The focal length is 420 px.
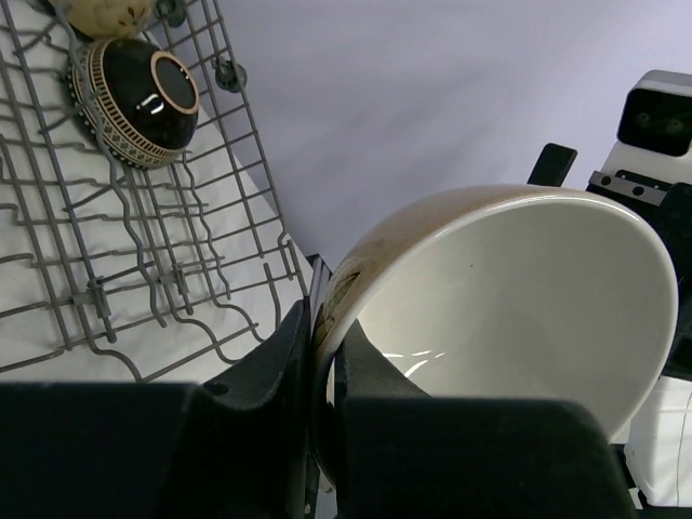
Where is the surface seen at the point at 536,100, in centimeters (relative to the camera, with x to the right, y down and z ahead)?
(23.2, -19.6, 50.6)

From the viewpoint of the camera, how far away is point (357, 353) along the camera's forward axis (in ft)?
0.318

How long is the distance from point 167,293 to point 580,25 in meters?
0.501

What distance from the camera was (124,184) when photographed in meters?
0.366

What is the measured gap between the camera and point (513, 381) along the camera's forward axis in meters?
0.172

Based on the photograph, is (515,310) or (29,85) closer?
(515,310)

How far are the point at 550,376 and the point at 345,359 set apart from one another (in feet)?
0.362

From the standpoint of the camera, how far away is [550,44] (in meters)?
0.462

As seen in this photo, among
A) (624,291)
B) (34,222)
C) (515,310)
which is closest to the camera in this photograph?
(624,291)

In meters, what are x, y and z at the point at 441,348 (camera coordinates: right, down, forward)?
(0.042, 0.037, 0.181)

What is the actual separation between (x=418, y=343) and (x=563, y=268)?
6.4 cm

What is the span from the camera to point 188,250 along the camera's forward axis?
0.417 meters

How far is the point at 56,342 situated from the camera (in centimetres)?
28.1

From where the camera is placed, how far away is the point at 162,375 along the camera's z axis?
356 mm

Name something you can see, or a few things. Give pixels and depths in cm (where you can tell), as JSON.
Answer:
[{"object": "cream bowl", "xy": [519, 314], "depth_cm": 17.1}, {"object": "glossy black bowl", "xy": [135, 103], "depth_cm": 32.8}, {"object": "grey wire dish rack", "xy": [163, 271]}]

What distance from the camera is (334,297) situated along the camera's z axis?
11.7 cm

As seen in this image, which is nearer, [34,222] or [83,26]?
[34,222]

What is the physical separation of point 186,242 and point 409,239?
34.8 cm
